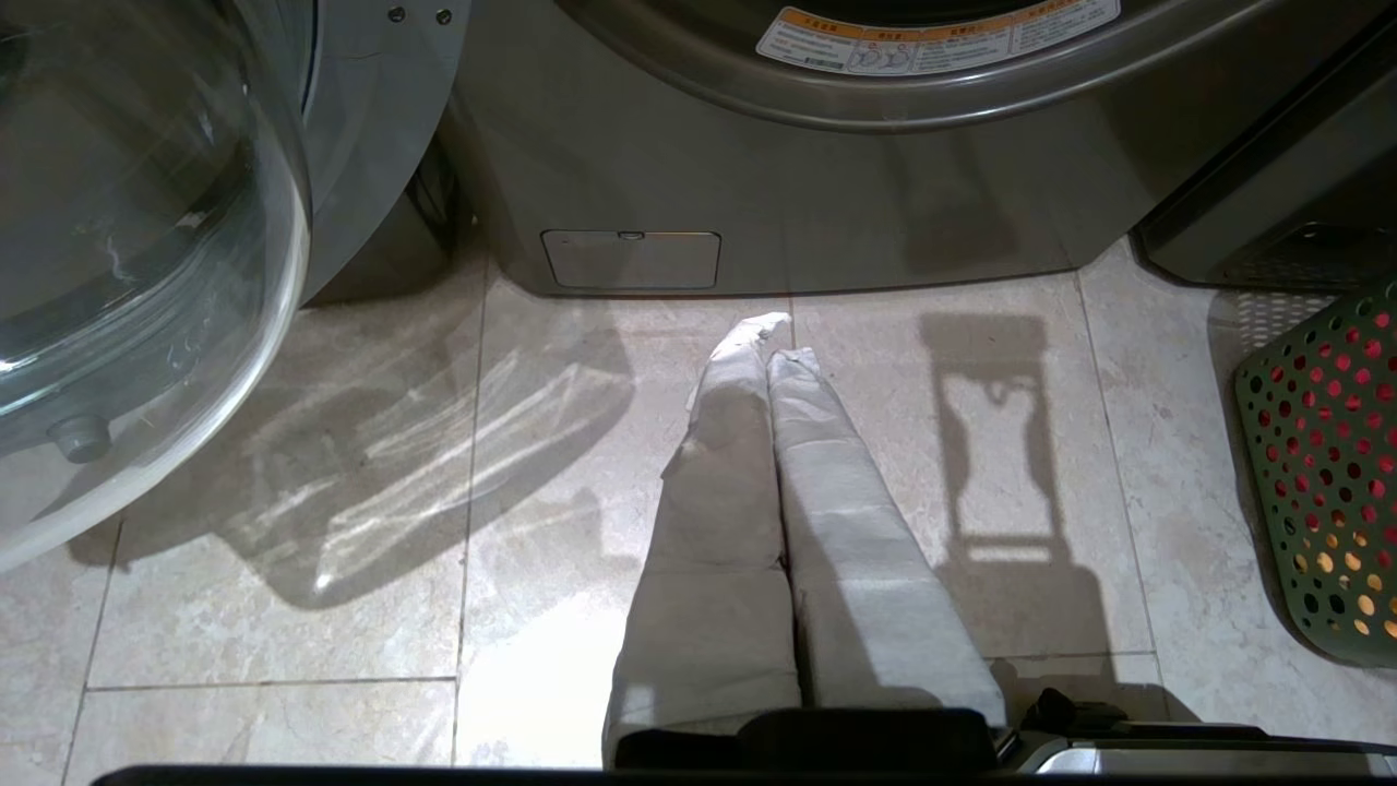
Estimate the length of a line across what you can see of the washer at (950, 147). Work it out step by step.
Actual size ≈ 62.6 cm
Opposite edges: (450, 147), (1224, 147)
Apparent size = 1224 - 450 = 774 px
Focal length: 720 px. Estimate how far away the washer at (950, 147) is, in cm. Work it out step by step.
Distance from the camera = focal length * actual size / apparent size = 720 * 62.6 / 774 = 58.2 cm
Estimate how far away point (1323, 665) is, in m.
0.677
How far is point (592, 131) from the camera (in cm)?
50.5
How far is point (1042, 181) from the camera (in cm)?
60.4
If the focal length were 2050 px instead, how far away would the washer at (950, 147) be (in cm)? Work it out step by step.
Distance from the camera = focal length * actual size / apparent size = 2050 * 62.6 / 774 = 165.8 cm
